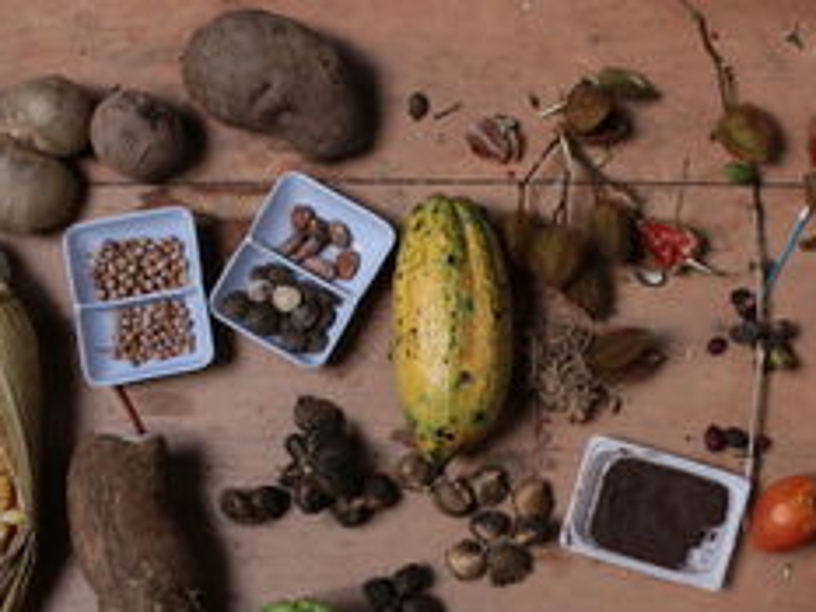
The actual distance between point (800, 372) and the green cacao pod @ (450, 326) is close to 23.1 centimetres.
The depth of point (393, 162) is 98.8 centimetres.
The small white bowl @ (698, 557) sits 97.3 centimetres from the camera.
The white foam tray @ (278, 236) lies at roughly 97.2 centimetres from the camera.
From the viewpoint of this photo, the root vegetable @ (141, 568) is 93.2 centimetres away.
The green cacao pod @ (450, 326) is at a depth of 90.8 centimetres.
